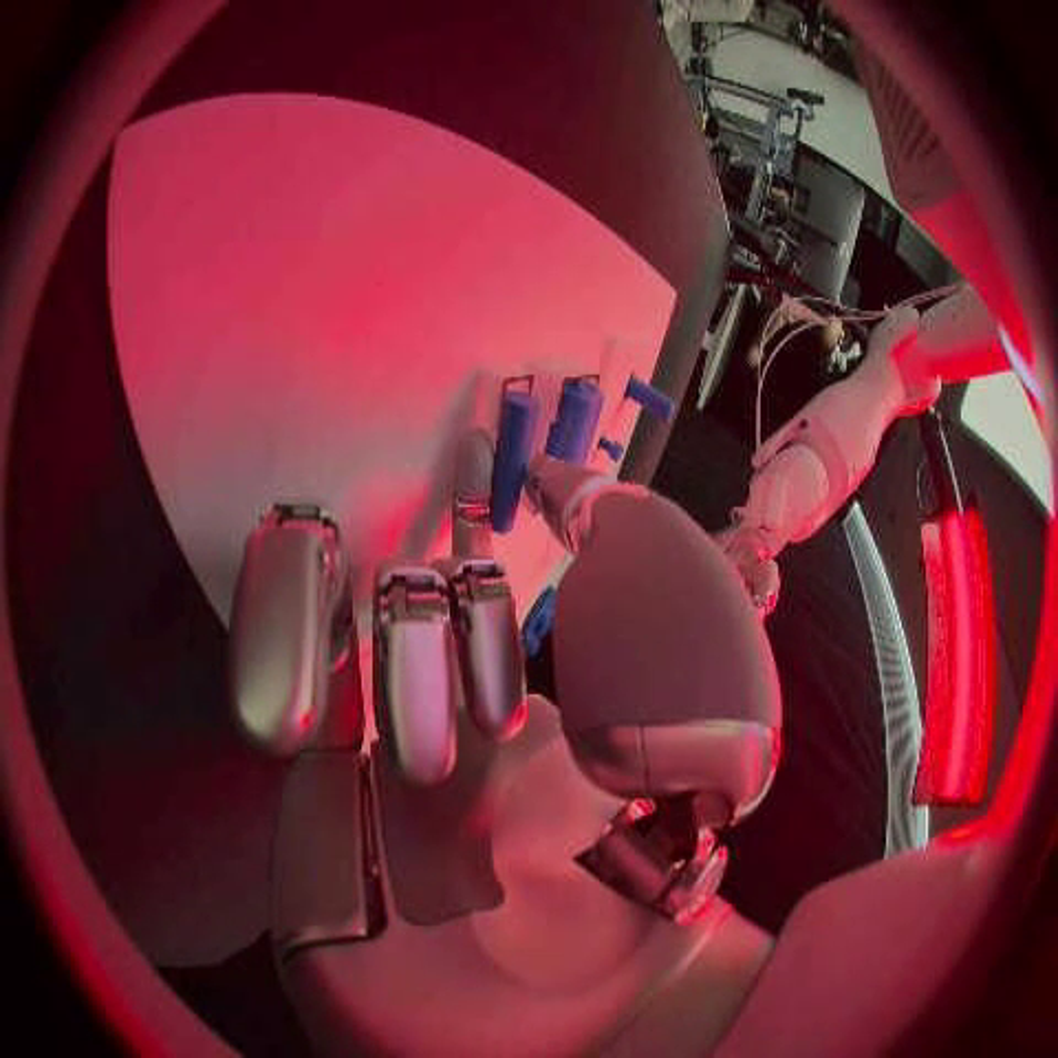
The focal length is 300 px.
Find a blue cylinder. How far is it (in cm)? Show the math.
Pixel: (571, 435)
Endpoints: (556, 414), (596, 426)
Span in the image = √((596 − 556)² + (426 − 414)²) = 42 px
Physical span ≈ 2.1 cm
Depth = focal length × physical span ÷ span in the image = 300 × 2.1 ÷ 42 = 15.0 cm
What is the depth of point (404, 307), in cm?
7.4
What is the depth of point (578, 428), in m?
0.14
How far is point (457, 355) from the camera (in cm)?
9.8
